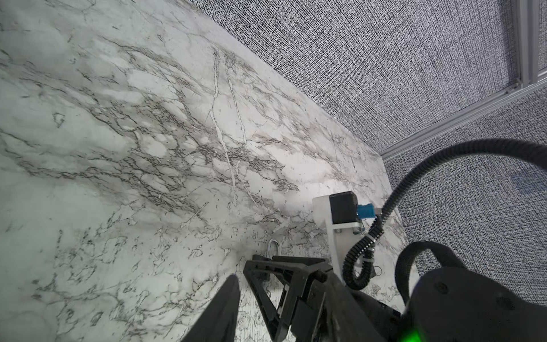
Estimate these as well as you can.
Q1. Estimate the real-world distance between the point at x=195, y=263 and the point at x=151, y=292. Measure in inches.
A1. 2 in.

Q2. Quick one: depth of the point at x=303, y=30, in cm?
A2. 49 cm.

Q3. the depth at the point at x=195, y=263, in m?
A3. 0.22 m.

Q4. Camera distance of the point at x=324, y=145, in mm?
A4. 544 mm.

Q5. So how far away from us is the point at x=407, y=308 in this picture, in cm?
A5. 12 cm.

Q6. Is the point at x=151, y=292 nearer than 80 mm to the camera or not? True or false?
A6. False.

